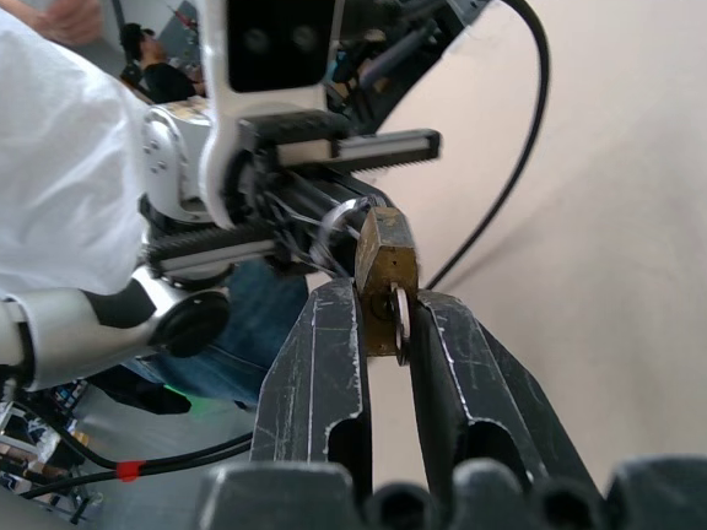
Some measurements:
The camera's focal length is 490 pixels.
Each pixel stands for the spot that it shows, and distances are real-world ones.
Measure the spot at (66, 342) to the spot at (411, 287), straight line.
around 28.0 centimetres

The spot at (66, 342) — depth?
around 29.5 centimetres

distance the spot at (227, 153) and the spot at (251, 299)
around 47.7 centimetres

